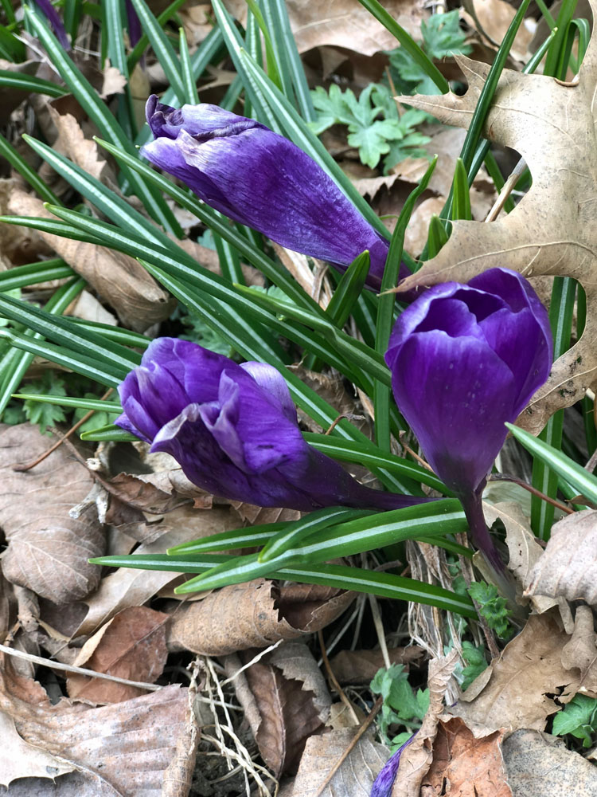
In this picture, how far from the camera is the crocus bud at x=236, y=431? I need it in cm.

20.1 cm

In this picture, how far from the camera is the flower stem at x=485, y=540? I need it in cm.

24.2 cm

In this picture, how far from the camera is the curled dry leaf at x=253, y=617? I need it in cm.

28.4 cm

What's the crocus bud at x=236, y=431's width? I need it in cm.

2.6 cm

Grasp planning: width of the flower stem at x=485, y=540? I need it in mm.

4 mm

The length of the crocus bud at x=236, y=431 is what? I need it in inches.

2.4 in

